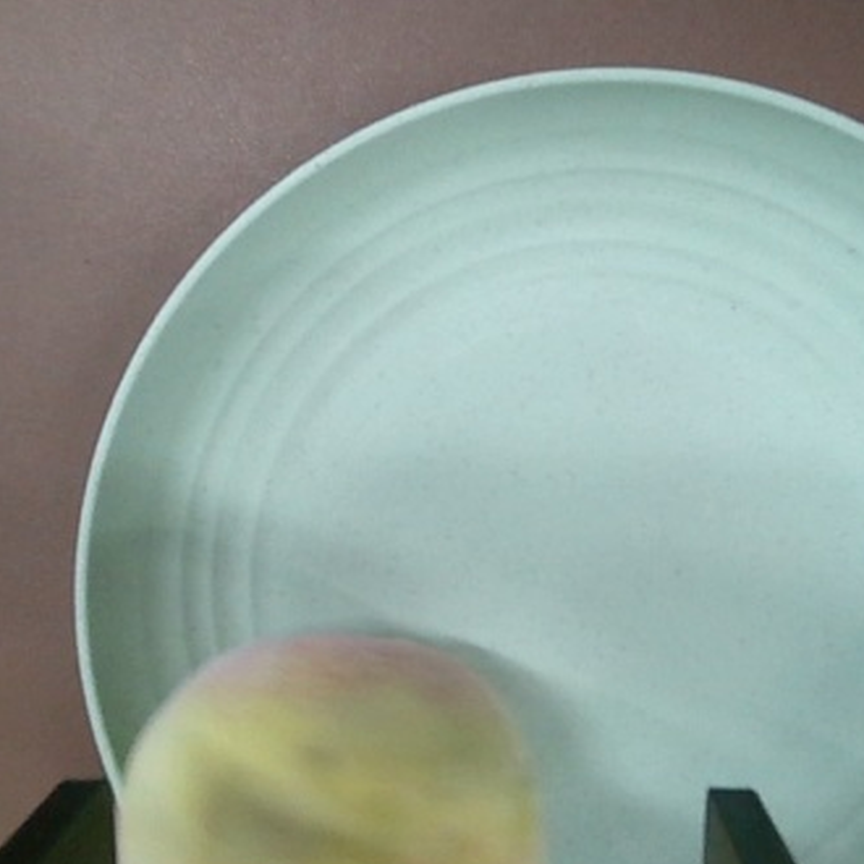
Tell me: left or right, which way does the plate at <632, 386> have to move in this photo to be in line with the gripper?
left
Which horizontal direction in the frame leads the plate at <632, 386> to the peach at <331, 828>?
left
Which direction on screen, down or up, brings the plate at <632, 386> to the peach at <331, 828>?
down
